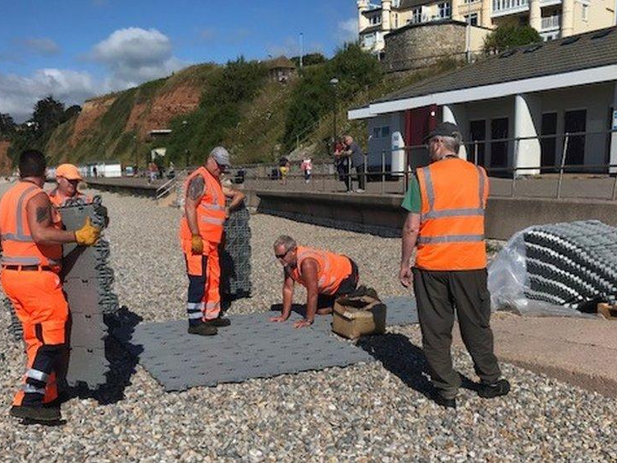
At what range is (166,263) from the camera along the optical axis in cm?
1203

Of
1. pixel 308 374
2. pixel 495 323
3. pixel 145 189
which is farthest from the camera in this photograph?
pixel 145 189

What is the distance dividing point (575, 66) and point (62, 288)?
705 inches

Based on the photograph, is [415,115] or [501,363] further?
[415,115]

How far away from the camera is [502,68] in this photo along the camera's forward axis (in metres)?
21.6

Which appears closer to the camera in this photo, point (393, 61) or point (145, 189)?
point (145, 189)

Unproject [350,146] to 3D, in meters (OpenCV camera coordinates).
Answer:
(1.18, -2.41, 17.11)

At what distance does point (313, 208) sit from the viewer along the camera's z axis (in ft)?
58.7

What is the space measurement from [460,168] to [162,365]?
3.04 meters

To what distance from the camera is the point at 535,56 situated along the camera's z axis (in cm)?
2150

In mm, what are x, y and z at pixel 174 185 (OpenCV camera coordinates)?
(-7719, -2613, 34460)

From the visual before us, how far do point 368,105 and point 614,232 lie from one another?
1921 centimetres

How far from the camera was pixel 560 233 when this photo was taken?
6736 mm

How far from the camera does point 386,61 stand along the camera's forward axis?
52.8 metres

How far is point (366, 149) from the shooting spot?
34.0 metres

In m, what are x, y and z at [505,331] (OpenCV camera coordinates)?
(1.89, 0.96, 5.83)

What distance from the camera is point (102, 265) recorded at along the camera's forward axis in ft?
19.9

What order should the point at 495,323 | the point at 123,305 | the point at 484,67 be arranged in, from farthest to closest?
the point at 484,67, the point at 123,305, the point at 495,323

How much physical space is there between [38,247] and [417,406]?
2.84 meters

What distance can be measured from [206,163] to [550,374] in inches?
151

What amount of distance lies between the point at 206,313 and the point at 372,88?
44641 mm

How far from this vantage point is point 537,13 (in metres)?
56.2

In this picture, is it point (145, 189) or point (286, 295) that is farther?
point (145, 189)
